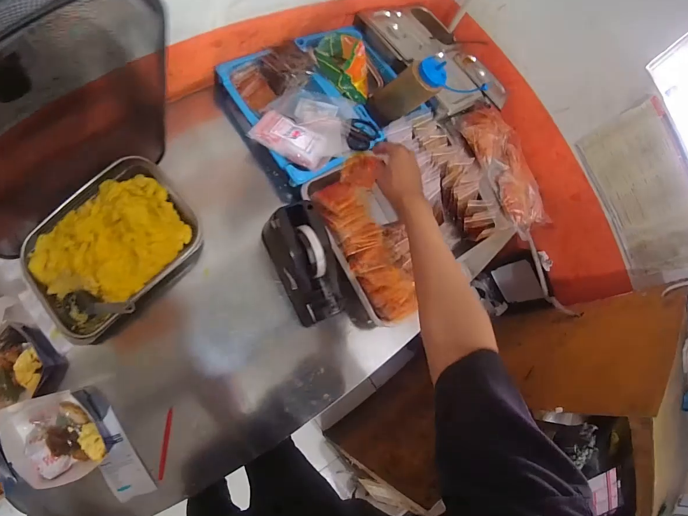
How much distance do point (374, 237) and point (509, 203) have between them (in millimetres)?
434

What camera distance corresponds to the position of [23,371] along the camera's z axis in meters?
0.371

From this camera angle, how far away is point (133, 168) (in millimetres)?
515

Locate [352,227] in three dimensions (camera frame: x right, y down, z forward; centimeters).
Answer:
(1.4, -5.3, 62.3)

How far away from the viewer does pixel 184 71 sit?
0.571 meters

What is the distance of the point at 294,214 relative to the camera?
561mm

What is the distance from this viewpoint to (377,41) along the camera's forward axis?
0.789 metres

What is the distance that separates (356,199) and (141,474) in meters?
0.613

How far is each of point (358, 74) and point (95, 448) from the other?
854 millimetres

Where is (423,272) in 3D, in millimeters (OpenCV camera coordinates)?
(104, 19, 460)

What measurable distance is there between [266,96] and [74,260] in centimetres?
49.2

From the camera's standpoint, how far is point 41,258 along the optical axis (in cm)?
42.0

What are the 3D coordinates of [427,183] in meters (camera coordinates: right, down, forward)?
(0.177, -0.151, 0.724)

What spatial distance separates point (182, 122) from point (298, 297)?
0.507 m

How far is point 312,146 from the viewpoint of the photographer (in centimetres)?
62.6

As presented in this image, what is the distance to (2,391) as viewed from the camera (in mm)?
356

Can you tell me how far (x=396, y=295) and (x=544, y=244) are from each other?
2.410ft

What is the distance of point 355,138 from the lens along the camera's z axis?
0.677 metres
